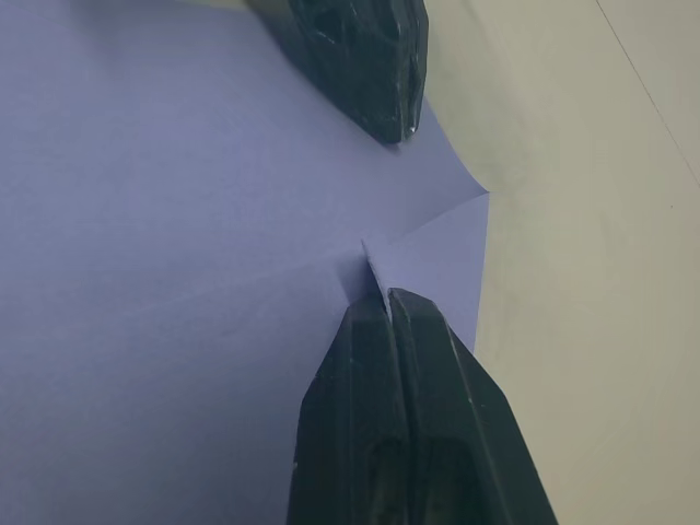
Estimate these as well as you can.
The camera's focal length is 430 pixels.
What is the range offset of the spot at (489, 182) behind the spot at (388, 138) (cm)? 2.5 cm
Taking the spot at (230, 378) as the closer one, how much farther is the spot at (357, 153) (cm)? 3.5 cm
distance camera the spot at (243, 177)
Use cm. 9.7 cm
